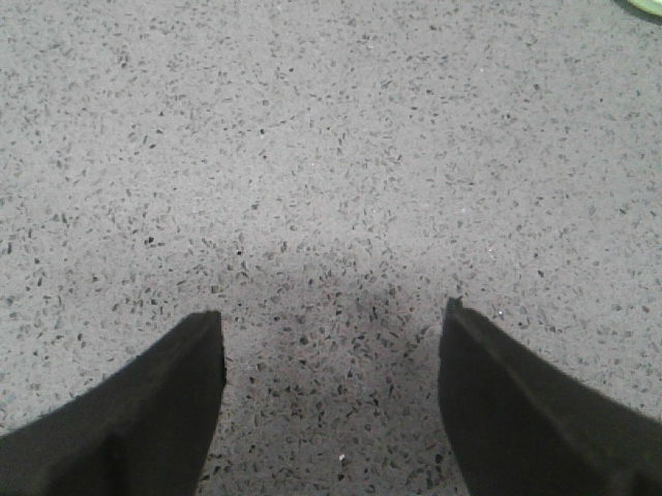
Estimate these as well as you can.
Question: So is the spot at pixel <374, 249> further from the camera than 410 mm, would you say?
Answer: No

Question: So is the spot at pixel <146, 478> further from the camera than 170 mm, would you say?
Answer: No

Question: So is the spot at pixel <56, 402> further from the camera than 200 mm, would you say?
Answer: No

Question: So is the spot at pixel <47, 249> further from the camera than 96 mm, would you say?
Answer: Yes

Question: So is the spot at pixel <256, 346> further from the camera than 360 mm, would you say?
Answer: No

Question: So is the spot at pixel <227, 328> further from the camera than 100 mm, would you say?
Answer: Yes

